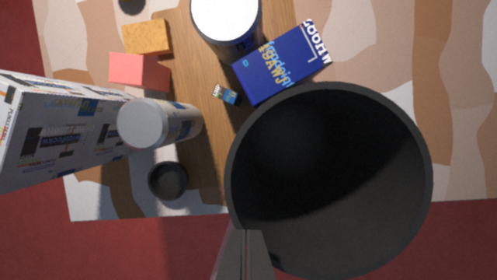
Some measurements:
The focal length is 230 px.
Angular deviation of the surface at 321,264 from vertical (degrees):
0 deg
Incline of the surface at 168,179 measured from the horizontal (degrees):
0 deg
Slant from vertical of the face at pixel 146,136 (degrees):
90 deg
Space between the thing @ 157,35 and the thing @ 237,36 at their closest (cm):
6.1 centimeters
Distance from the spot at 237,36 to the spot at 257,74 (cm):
4.6 centimeters
